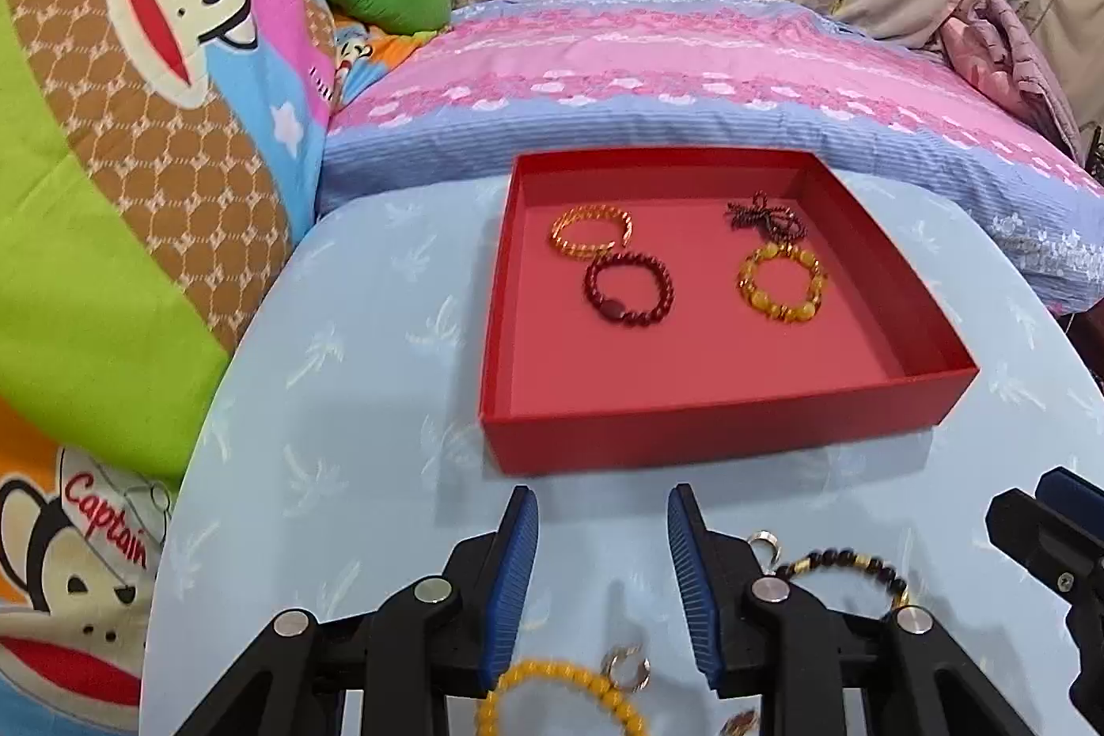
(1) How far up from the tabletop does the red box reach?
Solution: approx. 0.051 meters
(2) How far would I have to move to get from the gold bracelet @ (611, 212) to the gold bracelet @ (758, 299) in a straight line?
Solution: approx. 0.134 meters
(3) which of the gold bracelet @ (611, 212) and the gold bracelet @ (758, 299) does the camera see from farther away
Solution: the gold bracelet @ (611, 212)
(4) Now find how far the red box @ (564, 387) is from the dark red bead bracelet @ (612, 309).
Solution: approx. 0.060 meters
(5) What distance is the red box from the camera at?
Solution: approx. 0.257 meters
